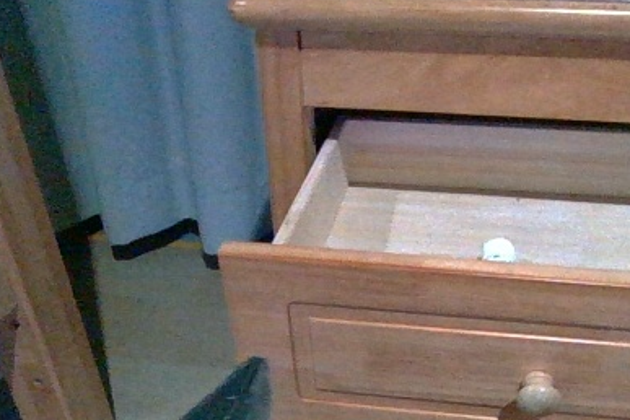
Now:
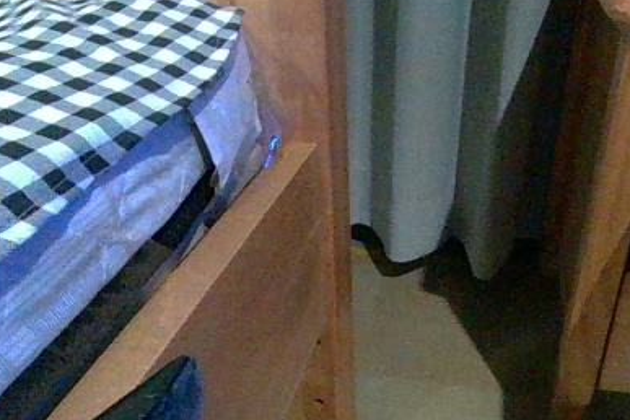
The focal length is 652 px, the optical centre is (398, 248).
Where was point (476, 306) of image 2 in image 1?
hidden
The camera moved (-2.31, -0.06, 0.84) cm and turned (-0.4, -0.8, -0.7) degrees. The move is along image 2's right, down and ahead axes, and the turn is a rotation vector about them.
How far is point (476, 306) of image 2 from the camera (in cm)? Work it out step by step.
Match in image 1: hidden, so can't triangulate
Depth ≈ 97.3 cm
